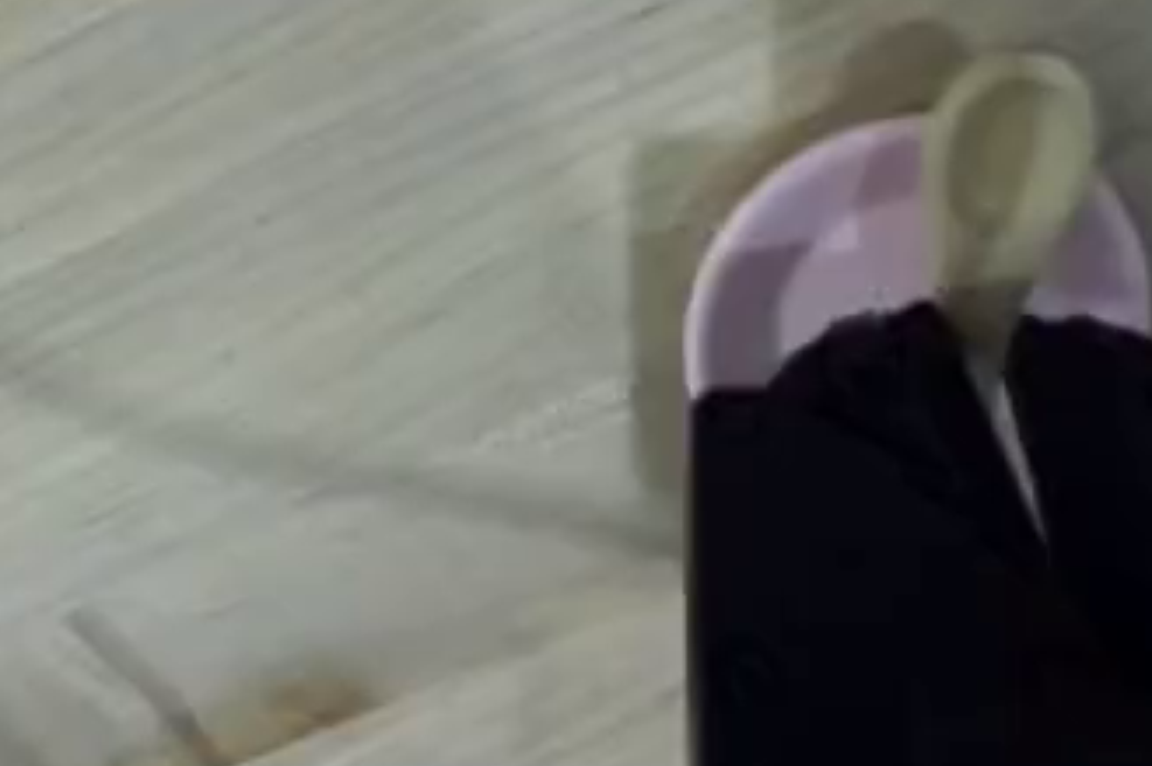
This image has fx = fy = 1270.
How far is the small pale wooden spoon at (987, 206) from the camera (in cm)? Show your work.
Actual size ≈ 2.4 cm
Endpoints: (929, 206), (1080, 206)
Apparent size = 1080 − 929 = 151 px
Depth = focal length × actual size / apparent size = 1270 × 2.4 / 151 = 20.2 cm
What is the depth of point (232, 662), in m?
0.245
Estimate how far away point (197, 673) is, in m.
0.246
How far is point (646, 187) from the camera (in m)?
0.215
